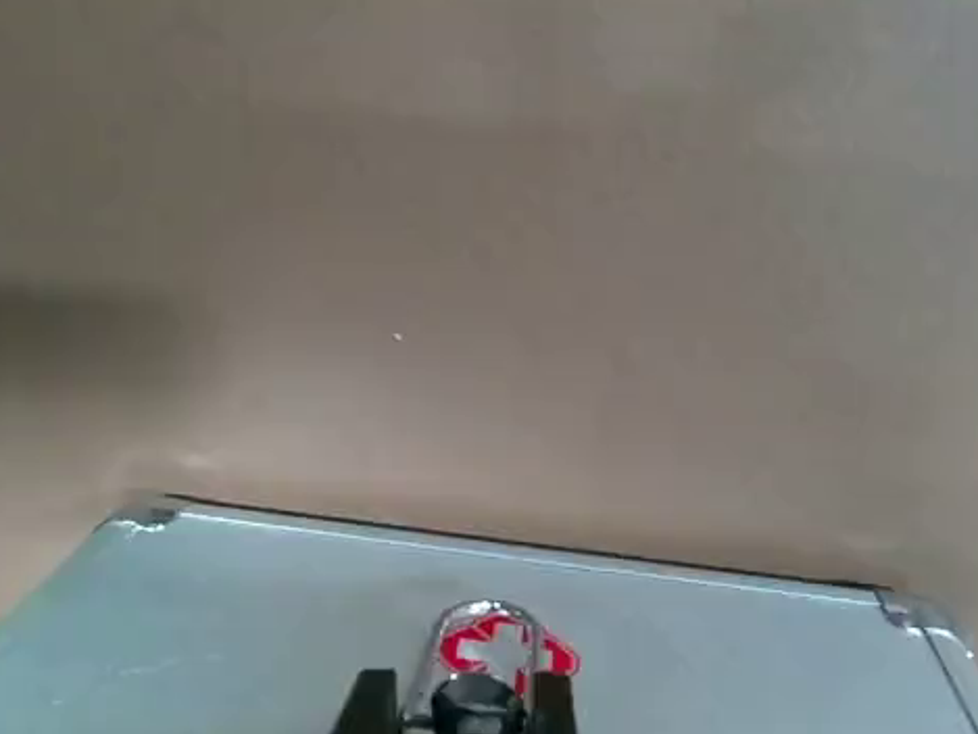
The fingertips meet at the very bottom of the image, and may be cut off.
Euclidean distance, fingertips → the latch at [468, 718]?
I estimate 0.5 inches.

